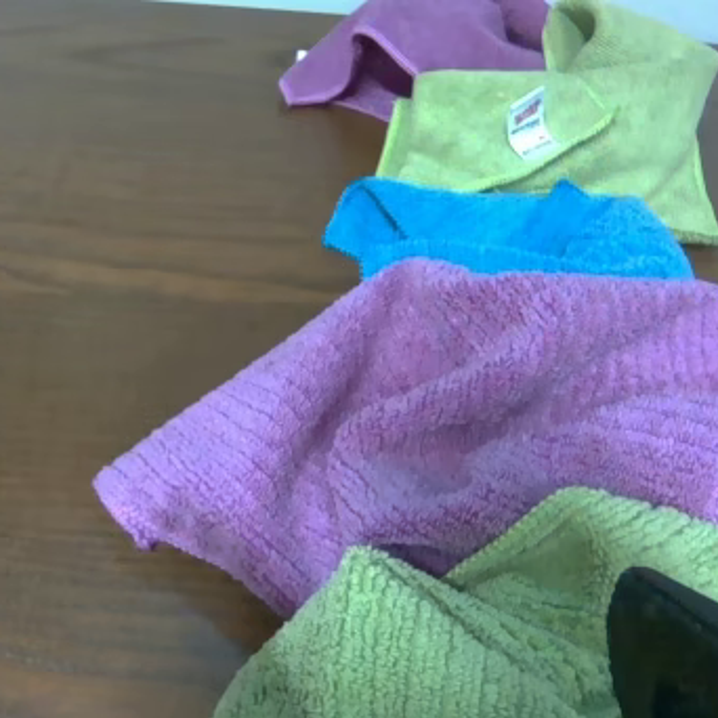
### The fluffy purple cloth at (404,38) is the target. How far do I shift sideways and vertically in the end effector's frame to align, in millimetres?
right 76 millimeters / up 85 millimeters

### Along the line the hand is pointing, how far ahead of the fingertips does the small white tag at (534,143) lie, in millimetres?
about 296 millimeters

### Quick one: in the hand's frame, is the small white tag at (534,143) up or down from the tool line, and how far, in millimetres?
up 34 millimeters

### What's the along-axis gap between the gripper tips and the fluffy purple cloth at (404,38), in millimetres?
about 370 millimeters

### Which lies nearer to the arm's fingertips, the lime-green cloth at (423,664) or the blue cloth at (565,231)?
the lime-green cloth

